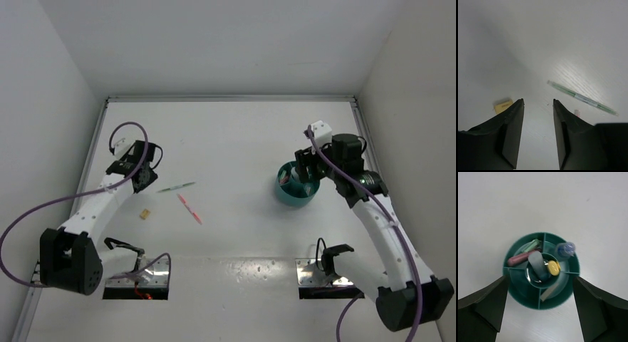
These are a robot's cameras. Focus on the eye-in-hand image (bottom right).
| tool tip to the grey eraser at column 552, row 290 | 16 cm |
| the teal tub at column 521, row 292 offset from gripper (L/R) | Left 4 cm |
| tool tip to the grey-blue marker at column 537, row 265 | 9 cm |
